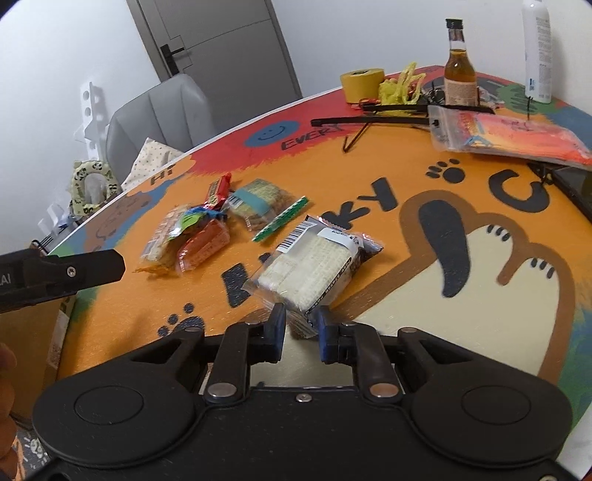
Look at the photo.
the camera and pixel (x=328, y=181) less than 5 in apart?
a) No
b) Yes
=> a
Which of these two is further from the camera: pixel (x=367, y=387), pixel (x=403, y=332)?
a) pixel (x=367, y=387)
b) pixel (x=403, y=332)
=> b
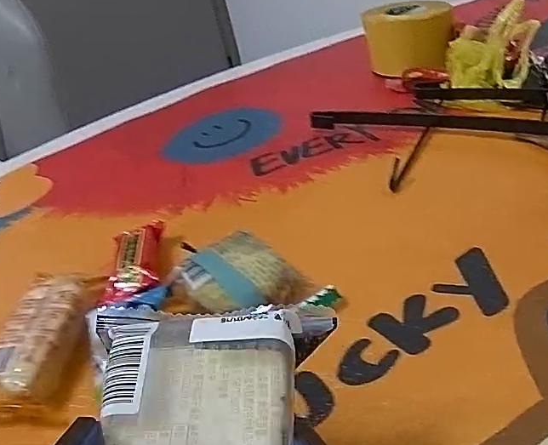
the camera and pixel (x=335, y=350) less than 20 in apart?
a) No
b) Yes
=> b
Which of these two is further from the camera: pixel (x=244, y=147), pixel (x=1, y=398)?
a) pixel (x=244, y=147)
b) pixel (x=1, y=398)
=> a
